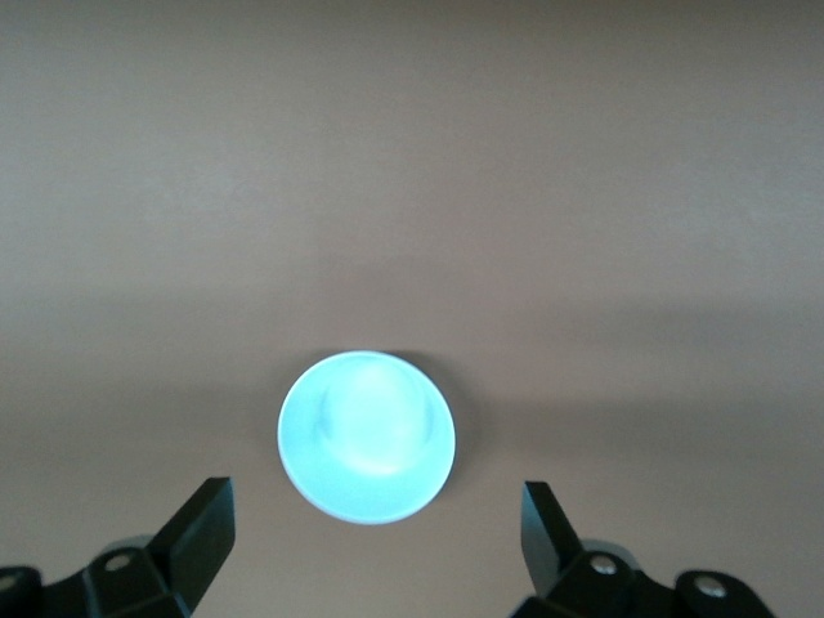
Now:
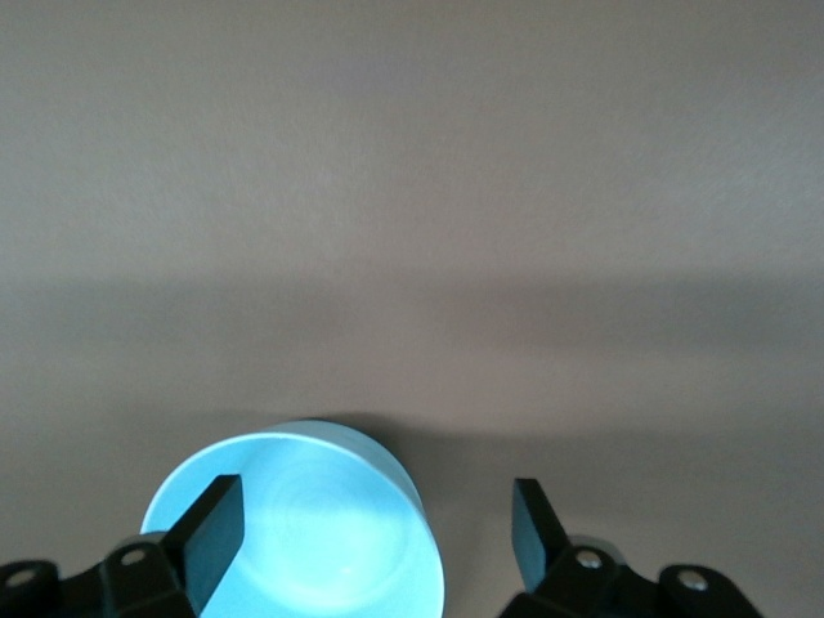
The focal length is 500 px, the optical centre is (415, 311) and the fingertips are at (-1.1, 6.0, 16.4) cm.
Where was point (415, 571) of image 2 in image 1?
[438, 443]
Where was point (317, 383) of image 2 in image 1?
[380, 331]
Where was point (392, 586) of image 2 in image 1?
[422, 456]
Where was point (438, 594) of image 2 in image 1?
[450, 460]
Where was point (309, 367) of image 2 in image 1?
[376, 322]
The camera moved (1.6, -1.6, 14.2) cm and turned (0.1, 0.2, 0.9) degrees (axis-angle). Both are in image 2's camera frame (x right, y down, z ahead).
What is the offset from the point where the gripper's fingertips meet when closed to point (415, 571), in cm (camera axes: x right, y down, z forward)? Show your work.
Same point in image 1: (438, 443)
Lens distortion: small
With the camera's turn undone = (438, 443) rotated by (-0.1, -0.2, -0.9) degrees = (438, 444)
Shift in y = 444 - 571 = -127 px
Pixels from centre = 444 - 311 = 133 px
Depth = (focal length · move down - pixels from centre · move ahead) / shift = (500 · (-1.6) - 133 · 14.2) / (-127) = (-800 - 1888.6) / (-127) = -2688.6 / (-127) = 21.2 cm
Right of the camera = (x - centre x) · depth / focal length = (415 - 415) · 21.2 / 500 = 0.0 cm
Down from the camera = (y - centre y) · depth / focal length = (571 - 311) · 21.2 / 500 = 11.0 cm
From the fingertips = (right, down, depth) - fingertips = (0.0, 11.0, 21.2) - (-1.1, 6.0, 16.4) = (1.1, 5.0, 4.8) cm
Between the fingers? no
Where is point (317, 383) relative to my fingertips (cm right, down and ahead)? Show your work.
Same point in image 1: (380, 331)
Lens distortion: small
With the camera's turn undone = (380, 331) rotated by (-0.1, -0.2, -0.9) degrees = (379, 332)
Shift in x = 379 - 317 = 62 px
Pixels from centre = 379 - 415 = -36 px
Depth = (focal length · move right - pixels from centre · move ahead) / shift = (500 · 1.6 - (-36) · 14.2) / 62 = (800 - (-511.2)) / 62 = 1311.2 / 62 = 21.1 cm
Right of the camera = (x - centre x) · depth / focal length = (317 - 415) · 21.1 / 500 = -4.1 cm
Down from the camera = (y - centre y) · depth / focal length = (383 - 311) · 21.1 / 500 = 3.0 cm
From the fingertips = (right, down, depth) - fingertips = (-4.1, 3.0, 21.1) - (-1.1, 6.0, 16.4) = (-3.0, -3.0, 4.7) cm
Between the fingers? no
